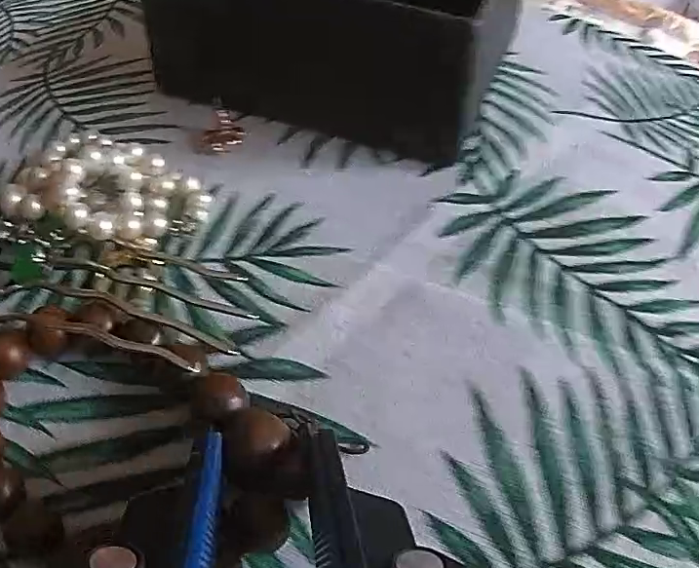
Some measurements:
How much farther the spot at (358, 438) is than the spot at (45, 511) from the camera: 2.3 centimetres.
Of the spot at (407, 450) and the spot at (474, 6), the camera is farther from the spot at (474, 6).
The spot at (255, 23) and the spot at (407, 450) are 14.6 centimetres apart.
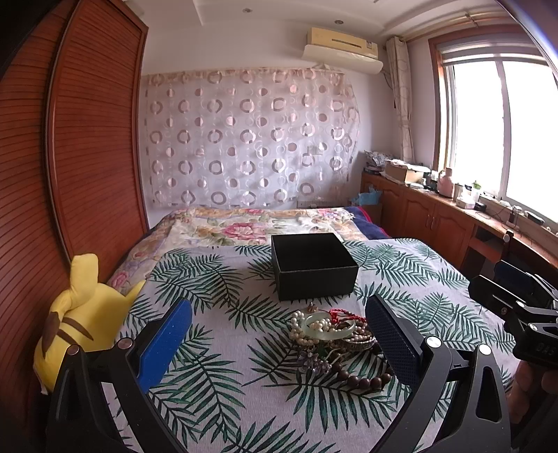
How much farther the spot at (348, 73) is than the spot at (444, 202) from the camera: 59.5 centimetres.
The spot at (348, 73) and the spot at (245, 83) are 113.4 centimetres apart.
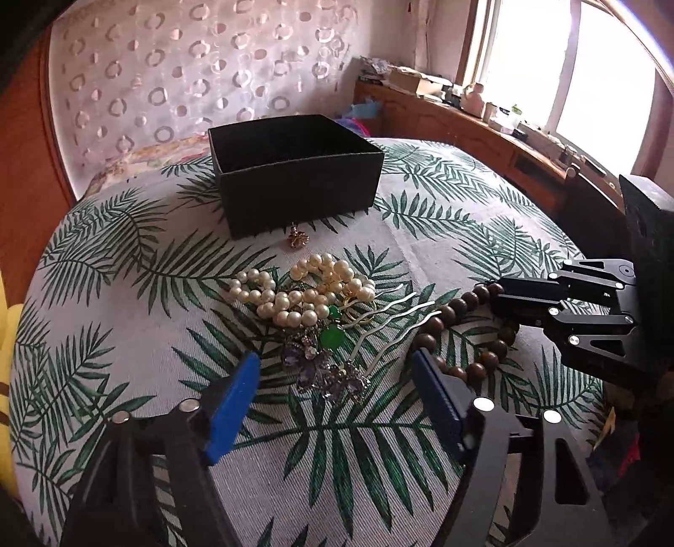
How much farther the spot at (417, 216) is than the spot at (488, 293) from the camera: 6.6 centimetres.
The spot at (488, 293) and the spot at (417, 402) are 9.6 centimetres apart.
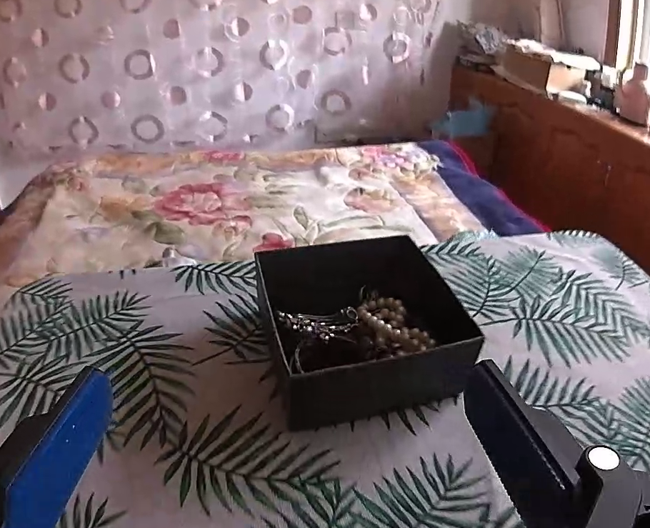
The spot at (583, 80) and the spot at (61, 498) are 207.2 centimetres apart.
